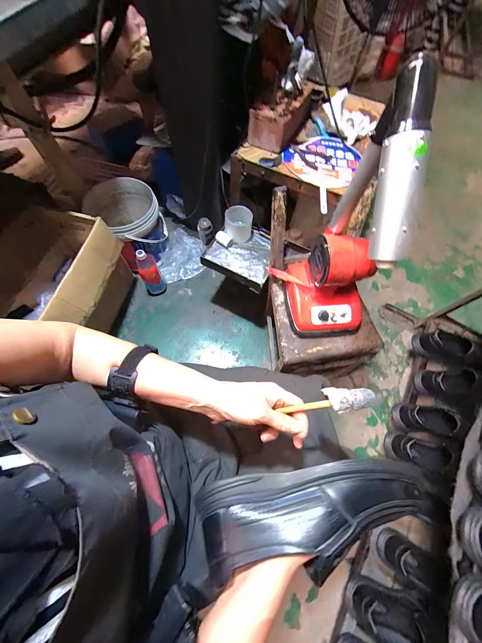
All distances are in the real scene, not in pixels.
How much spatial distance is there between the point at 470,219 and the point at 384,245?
1.367m

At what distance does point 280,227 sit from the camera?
0.613 metres

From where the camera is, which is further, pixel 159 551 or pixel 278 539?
pixel 159 551

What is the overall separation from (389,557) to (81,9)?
1419 mm

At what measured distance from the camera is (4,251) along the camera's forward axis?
0.740 meters

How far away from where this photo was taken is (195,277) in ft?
3.391

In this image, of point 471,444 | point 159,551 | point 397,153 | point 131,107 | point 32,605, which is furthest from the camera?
point 131,107

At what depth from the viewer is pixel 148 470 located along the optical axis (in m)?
0.303

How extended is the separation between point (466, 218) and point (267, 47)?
1.300m

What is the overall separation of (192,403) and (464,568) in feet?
1.831

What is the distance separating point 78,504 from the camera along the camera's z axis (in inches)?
6.80

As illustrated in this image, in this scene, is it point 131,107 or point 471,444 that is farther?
point 131,107

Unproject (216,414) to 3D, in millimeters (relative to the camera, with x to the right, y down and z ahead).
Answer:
(-31, 119, 312)

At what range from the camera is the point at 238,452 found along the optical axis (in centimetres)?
42.3

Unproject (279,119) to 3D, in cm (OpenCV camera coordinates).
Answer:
(9.9, -52.2, 63.4)

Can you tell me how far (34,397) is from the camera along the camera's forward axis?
22.1 centimetres

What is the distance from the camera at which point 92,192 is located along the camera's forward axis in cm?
92.6

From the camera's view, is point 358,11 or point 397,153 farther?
point 358,11

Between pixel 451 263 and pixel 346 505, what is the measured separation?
1.278 metres

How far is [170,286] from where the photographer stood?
101.6 cm

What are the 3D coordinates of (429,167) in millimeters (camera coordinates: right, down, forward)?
(1003, -819, 1305)

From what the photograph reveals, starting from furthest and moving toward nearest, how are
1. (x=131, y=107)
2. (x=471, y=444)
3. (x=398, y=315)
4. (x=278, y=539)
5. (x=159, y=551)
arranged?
(x=131, y=107)
(x=398, y=315)
(x=471, y=444)
(x=159, y=551)
(x=278, y=539)

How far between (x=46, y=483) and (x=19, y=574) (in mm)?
56
